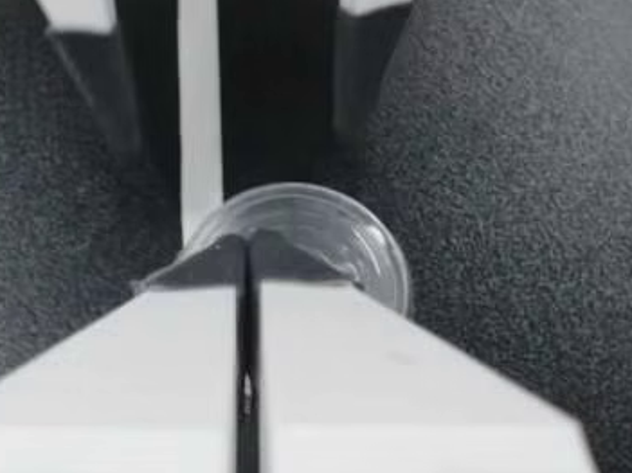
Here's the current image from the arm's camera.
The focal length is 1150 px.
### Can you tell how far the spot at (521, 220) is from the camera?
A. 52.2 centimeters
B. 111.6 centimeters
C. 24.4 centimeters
C

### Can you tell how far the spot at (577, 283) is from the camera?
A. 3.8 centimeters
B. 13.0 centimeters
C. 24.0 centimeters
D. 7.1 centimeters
C

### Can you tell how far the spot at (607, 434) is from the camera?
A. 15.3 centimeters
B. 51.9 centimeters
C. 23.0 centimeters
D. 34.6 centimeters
C

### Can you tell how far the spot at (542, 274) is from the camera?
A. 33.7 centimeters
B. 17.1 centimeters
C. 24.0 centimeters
C

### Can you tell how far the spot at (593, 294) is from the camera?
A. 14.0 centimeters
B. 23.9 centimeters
B

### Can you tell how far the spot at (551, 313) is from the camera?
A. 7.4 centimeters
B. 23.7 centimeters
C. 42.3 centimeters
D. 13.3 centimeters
B

